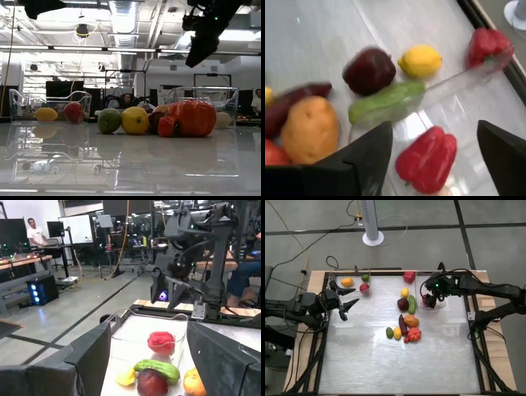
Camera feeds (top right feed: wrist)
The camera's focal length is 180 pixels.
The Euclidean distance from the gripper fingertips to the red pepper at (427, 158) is 12.3 cm.
